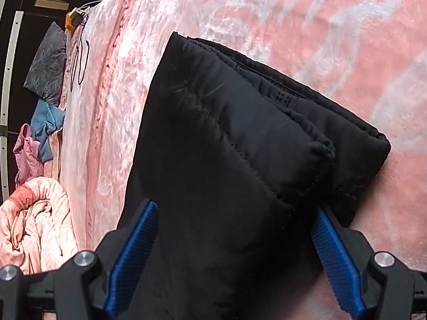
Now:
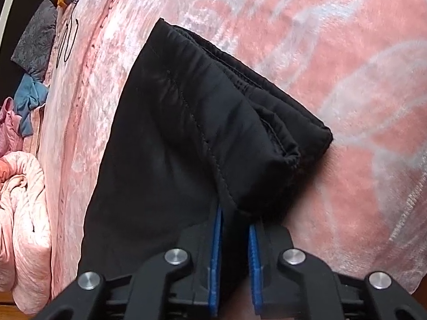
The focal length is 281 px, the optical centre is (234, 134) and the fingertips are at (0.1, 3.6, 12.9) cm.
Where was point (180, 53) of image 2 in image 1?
[197, 63]
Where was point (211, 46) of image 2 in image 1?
[241, 57]
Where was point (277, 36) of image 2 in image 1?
[314, 41]
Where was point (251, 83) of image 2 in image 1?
[292, 93]
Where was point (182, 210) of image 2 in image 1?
[220, 227]
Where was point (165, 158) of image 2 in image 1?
[197, 176]
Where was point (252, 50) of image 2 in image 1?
[288, 58]
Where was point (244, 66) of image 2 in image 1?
[281, 75]
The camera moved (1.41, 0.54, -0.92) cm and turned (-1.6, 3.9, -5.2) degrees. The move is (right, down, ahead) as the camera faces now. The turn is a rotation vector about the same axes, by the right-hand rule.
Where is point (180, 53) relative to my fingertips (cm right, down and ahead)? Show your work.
Match in image 1: (197, 63)
Lens distortion: too large to triangulate
Depth ≈ 19.5 cm
Right of the camera ≈ -3.9 cm
Down from the camera ≈ -5.9 cm
Offset = (right, down, depth) - fingertips = (-3.9, -5.9, 19.5) - (0.1, 3.6, 12.9) = (-4.0, -9.5, 6.6) cm
Would the fingertips close on that exact spot? no
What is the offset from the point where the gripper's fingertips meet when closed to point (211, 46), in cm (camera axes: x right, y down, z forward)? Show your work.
Match in image 1: (241, 57)
Lens distortion: too large to triangulate
Depth ≈ 18.5 cm
Right of the camera ≈ -1.5 cm
Down from the camera ≈ -6.0 cm
Offset = (right, down, depth) - fingertips = (-1.5, -6.0, 18.5) - (0.1, 3.6, 12.9) = (-1.6, -9.6, 5.6) cm
Would the fingertips close on that exact spot? no
